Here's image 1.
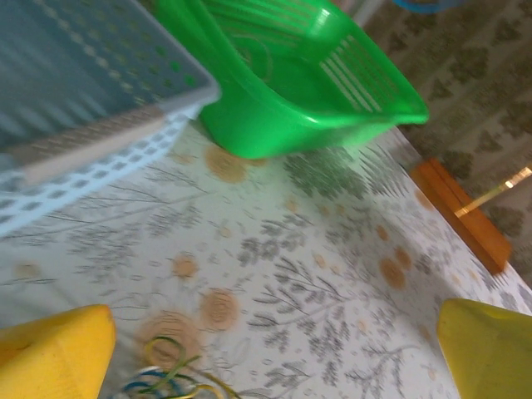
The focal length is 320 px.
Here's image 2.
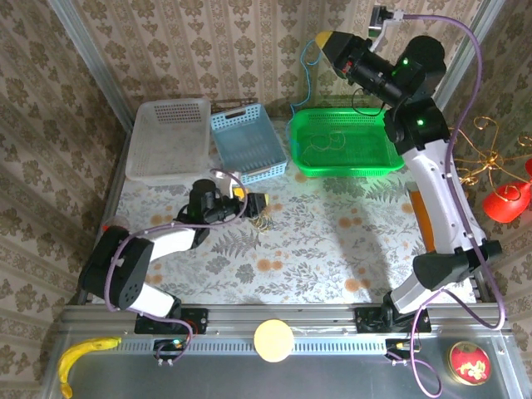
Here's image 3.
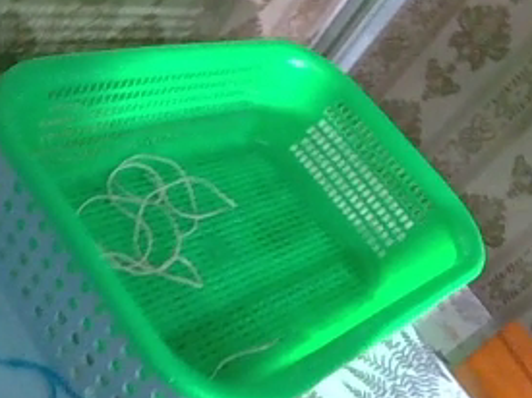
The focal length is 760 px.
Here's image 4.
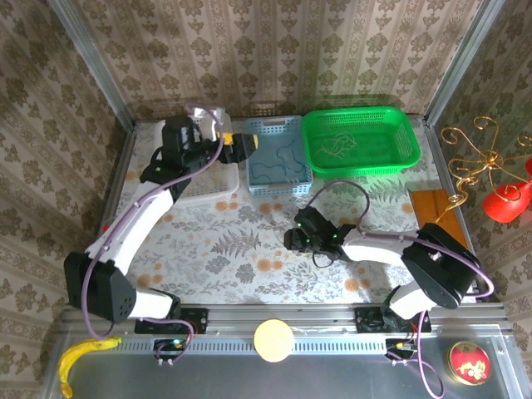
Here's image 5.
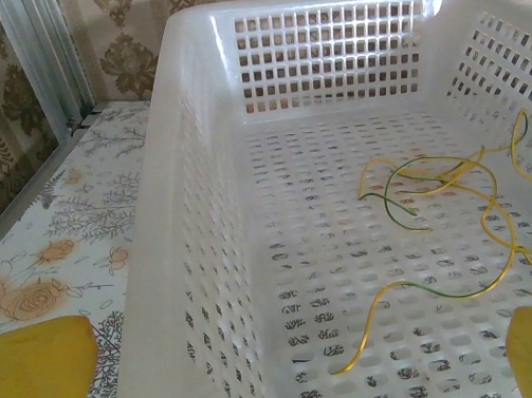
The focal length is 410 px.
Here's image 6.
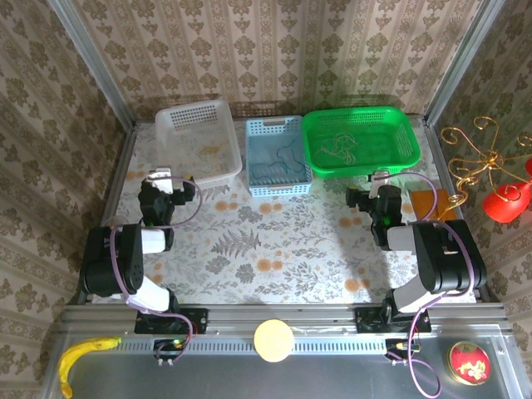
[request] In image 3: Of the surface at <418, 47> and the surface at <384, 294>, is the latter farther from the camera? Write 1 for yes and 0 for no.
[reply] 0
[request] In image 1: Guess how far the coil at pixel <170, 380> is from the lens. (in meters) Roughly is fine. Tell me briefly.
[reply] 0.18 meters or so.
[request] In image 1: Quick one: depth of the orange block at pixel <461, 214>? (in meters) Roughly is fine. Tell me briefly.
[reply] Its depth is about 0.53 meters.
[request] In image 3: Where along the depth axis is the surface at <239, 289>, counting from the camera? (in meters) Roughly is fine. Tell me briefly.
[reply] It's roughly 0.58 meters from the lens.
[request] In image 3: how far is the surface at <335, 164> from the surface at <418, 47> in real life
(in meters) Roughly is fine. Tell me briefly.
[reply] roughly 0.22 meters
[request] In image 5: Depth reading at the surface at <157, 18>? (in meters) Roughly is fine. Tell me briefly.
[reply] The surface at <157, 18> sits about 0.43 meters away.
